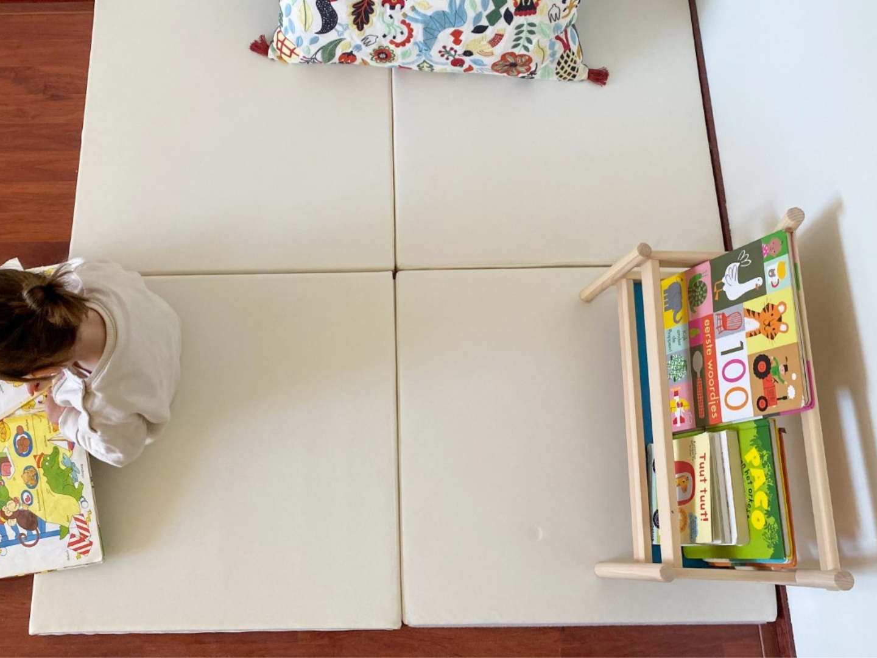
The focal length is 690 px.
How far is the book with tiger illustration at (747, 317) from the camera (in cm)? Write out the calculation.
Edges: (736, 249), (753, 419)
True size: about 27.2 cm
Apparent size = sqrt((753 - 736)^2 + (419 - 249)^2) = 171 px
Distance = focal length * true size / apparent size = 690 * 27.2 / 171 = 109.8 cm
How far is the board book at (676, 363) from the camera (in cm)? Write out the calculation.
Edges: (672, 275), (683, 431)
True size: about 27.8 cm
Apparent size = sqrt((683 - 672)^2 + (431 - 275)^2) = 156 px
Distance = focal length * true size / apparent size = 690 * 27.8 / 156 = 123.0 cm
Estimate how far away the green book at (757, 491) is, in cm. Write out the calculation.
Edges: (739, 423), (739, 566)
True size: about 22.5 cm
Apparent size = 566 - 423 = 143 px
Distance = focal length * true size / apparent size = 690 * 22.5 / 143 = 108.6 cm
